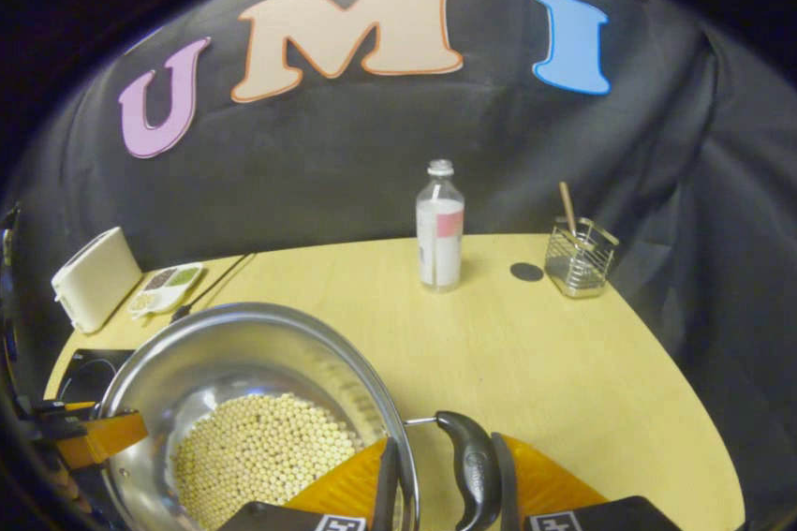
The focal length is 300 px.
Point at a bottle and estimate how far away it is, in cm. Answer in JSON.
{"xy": [441, 201], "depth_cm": 35.5}
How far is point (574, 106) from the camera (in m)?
0.385
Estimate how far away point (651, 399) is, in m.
0.283
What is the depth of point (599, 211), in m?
0.562
